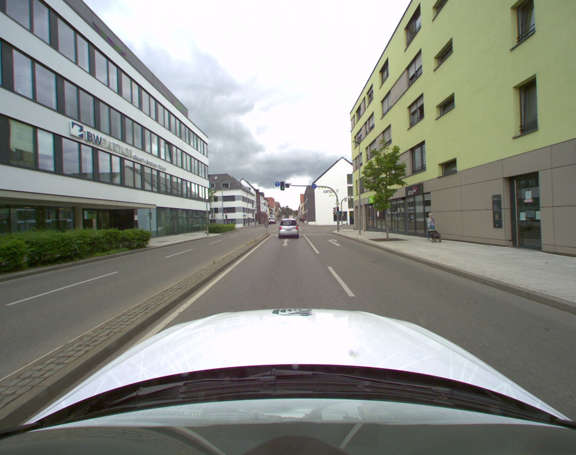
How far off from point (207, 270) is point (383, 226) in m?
20.3

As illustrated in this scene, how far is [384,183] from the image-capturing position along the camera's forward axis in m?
15.0

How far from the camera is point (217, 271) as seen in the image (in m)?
6.96

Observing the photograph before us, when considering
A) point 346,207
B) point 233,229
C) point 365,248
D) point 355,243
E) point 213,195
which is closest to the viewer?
point 365,248

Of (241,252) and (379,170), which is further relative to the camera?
(379,170)

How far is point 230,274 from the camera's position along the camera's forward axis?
671 cm

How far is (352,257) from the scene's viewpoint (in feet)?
31.0

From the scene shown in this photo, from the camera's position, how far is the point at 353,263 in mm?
8235

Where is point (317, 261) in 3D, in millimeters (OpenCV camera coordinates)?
(1049, 1171, 8614)

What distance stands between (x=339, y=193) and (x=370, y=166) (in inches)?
1696

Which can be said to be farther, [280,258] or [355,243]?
[355,243]

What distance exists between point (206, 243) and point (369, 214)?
1853 cm

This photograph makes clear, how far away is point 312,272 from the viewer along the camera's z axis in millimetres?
6950

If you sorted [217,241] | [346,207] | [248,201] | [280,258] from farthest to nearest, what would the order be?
1. [248,201]
2. [346,207]
3. [217,241]
4. [280,258]

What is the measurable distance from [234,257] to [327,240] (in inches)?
338

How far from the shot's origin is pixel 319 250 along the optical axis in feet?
37.6

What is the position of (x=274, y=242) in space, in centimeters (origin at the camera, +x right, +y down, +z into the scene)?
(-86, 94, 1590)

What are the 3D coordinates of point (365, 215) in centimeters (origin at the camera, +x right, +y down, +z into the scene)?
(931, -142, 2893)

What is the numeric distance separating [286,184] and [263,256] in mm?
19927

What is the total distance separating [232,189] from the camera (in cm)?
5776

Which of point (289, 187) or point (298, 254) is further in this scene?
point (289, 187)

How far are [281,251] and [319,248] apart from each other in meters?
2.05

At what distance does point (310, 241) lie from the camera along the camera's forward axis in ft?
52.0
